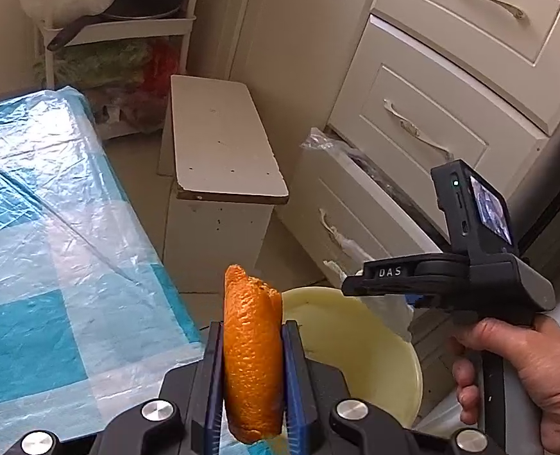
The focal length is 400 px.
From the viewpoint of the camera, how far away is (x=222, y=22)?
0.847 metres

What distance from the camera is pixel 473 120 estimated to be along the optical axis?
46.7 cm

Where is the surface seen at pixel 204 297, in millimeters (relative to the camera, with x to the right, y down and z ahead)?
(-140, 132, 727)

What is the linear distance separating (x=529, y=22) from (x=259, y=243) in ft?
1.775

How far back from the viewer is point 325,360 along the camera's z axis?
0.562 metres

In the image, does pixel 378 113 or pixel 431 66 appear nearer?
pixel 431 66

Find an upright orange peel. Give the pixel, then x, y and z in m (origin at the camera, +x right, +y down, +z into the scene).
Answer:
(251,357), at (-0.007, 0.034, 0.099)

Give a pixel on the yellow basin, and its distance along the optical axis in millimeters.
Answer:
[354, 351], 524 millimeters

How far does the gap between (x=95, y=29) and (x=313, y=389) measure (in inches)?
33.12

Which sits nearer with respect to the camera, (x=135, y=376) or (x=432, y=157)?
(x=135, y=376)

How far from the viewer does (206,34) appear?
91.3 centimetres

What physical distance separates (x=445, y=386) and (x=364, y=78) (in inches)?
24.74

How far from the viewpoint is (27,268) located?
19.3cm

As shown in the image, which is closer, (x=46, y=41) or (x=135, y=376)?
(x=135, y=376)

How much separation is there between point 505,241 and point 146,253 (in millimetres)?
243

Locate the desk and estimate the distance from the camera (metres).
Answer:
(8, 229), 0.205 metres

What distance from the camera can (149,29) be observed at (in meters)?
0.778

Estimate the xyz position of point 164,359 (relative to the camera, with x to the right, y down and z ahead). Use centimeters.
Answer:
(-5.7, 6.6, 18.4)

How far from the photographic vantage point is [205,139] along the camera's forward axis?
627 mm

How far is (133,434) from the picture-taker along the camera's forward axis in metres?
0.065
